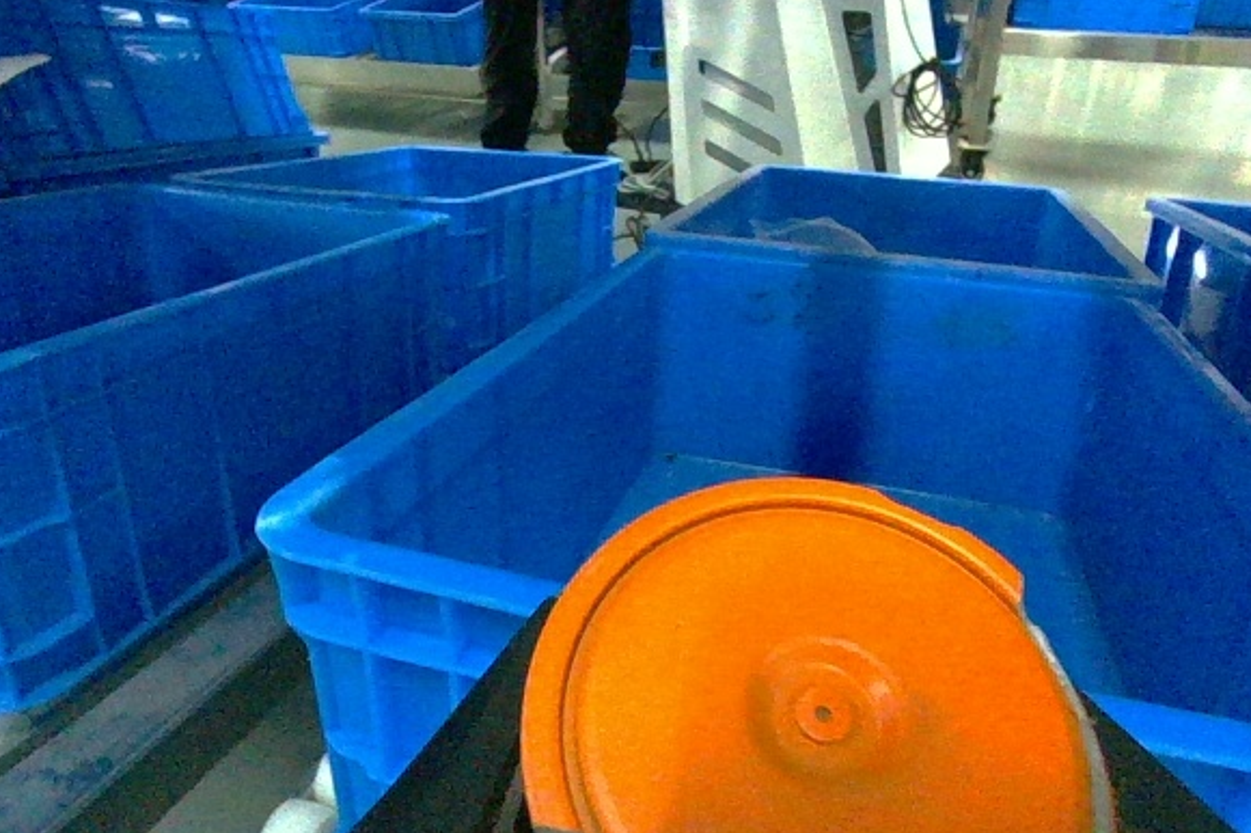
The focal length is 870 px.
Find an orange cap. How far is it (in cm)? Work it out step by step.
Position in the image: (799, 708)
Edge pixels: (525, 699), (1068, 699)
Span in the image = 1068 - 525 = 543 px
Real span: about 4.2 cm
Distance = focal length * real span / span in the image = 870 * 4.2 / 543 = 6.7 cm
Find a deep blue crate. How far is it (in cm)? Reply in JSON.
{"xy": [529, 216], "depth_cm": 85.5}
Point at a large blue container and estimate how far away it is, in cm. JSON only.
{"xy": [721, 335], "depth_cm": 62.7}
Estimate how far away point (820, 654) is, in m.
0.066
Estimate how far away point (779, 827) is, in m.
0.061
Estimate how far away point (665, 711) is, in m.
0.065
